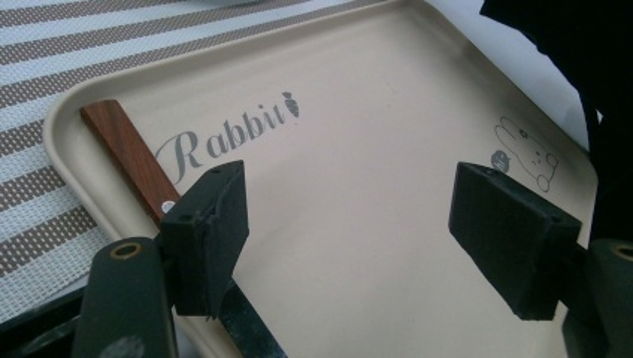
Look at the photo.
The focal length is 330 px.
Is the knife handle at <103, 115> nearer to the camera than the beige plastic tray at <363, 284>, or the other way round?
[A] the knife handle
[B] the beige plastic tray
A

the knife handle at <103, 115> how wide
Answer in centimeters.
1.4 cm.

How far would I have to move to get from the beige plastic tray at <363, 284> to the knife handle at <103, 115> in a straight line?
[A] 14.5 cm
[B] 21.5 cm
A

